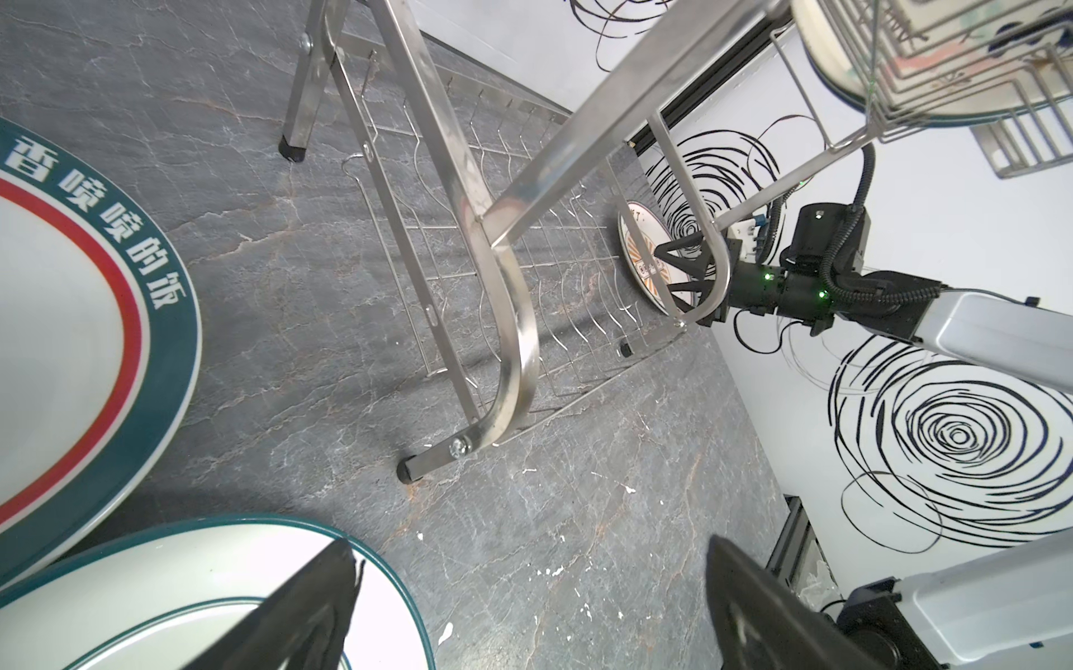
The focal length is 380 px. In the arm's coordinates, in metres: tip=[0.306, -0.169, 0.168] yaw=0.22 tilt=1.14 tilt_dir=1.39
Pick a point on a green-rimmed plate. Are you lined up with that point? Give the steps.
Green-rimmed plate: pixel (98, 303)
Spot straight below the gripper: (335, 568)
Gap right in the image ≈ -0.129 m
Gap up in the image ≈ 0.097 m
Image right, in the arm's axes = (cos(yaw), sin(yaw)) = (cos(0.22), sin(0.22)) = (0.976, 0.218)
Image up, in the arm's axes = (-sin(yaw), cos(yaw)) = (-0.218, 0.976)
Move = gap right × image right + gap up × image up = -0.129 × (0.976, 0.218) + 0.097 × (-0.218, 0.976) = (-0.147, 0.067) m
Goal = tip + move = (0.306, -0.169) + (-0.147, 0.067) = (0.159, -0.102) m
Length of the move = √((-0.147)² + 0.067²) = 0.162 m
Lined up (within 0.02 m)? 0.162 ≥ 0.02, so no
